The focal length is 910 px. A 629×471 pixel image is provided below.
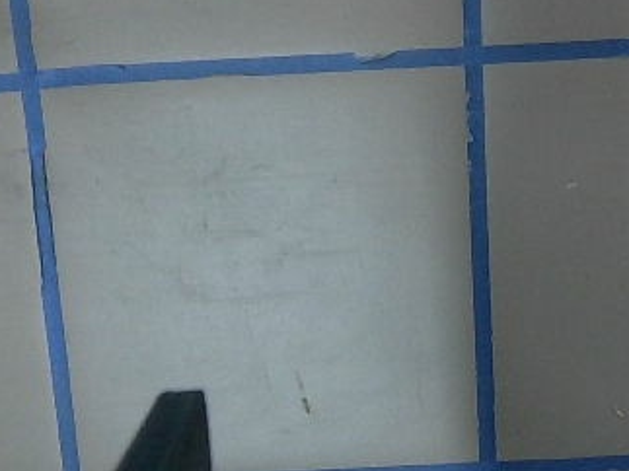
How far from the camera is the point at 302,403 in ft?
1.744

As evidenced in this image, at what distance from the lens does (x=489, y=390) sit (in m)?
0.518

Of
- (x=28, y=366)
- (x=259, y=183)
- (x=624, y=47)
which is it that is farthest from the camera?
(x=28, y=366)

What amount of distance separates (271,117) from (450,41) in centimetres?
10.6

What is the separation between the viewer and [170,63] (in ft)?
1.638

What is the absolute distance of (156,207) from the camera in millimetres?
517

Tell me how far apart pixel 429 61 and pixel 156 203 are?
16.9cm

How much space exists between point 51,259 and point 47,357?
0.057 m

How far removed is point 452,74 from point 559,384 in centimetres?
18.6

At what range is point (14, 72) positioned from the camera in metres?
0.510

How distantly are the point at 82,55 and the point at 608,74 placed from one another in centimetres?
28.4

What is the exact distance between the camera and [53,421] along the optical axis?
1.804ft

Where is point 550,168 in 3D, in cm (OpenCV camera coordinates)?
(12.9, -3.7, 48.8)

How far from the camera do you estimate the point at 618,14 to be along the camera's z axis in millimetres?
467

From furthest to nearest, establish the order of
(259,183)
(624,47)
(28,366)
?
(28,366), (259,183), (624,47)

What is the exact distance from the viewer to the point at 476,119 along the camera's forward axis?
487 mm

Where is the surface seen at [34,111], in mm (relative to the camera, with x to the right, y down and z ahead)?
(-152, -68, 513)

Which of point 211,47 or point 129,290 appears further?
point 129,290

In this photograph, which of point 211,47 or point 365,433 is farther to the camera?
point 365,433

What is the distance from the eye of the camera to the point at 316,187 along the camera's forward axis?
19.88 inches

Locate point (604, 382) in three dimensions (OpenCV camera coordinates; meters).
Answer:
(0.165, 0.084, 0.510)

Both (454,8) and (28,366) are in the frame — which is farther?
(28,366)

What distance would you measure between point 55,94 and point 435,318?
24.2 centimetres
